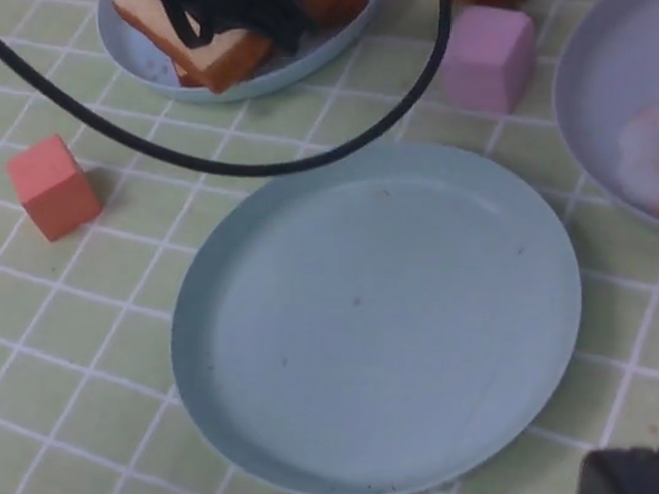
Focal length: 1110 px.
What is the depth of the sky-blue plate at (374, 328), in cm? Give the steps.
True size ≈ 18.5 cm
Edge pixels: (180, 394), (575, 257)
Apparent size = √((575 − 180)² + (394 − 257)²) = 418 px
Distance from the camera = focal length × true size ÷ apparent size = 1110 × 18.5 ÷ 418 = 49.1 cm
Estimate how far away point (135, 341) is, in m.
0.551
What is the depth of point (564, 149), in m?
0.533
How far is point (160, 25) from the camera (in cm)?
58.9
